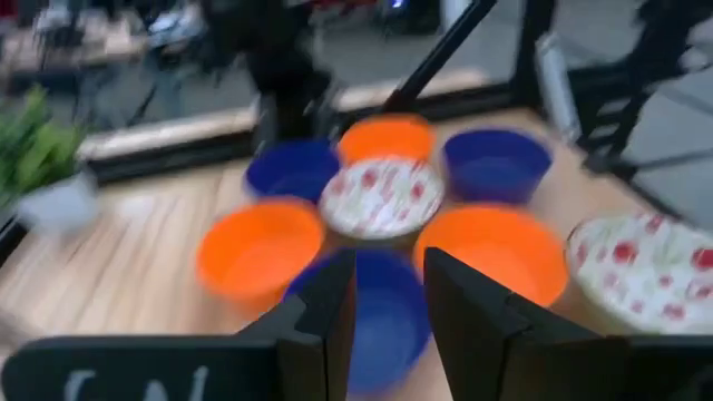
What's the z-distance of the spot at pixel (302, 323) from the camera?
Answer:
Around 63 mm.
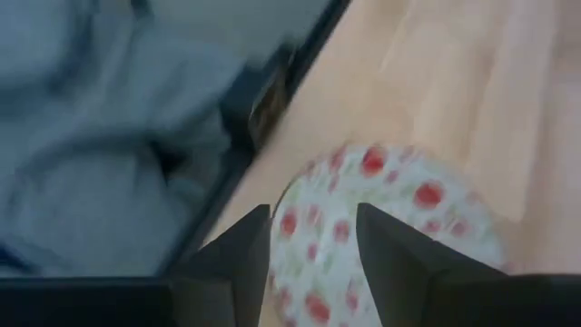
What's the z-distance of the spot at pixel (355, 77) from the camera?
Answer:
Around 260 mm.
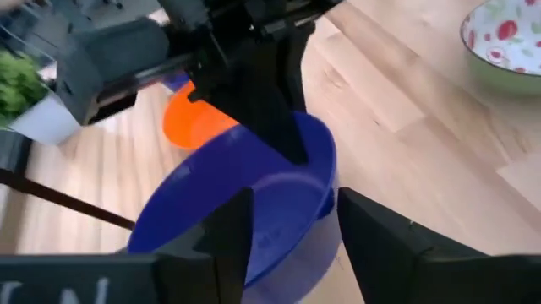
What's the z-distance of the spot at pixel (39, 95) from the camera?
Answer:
Around 391 mm.
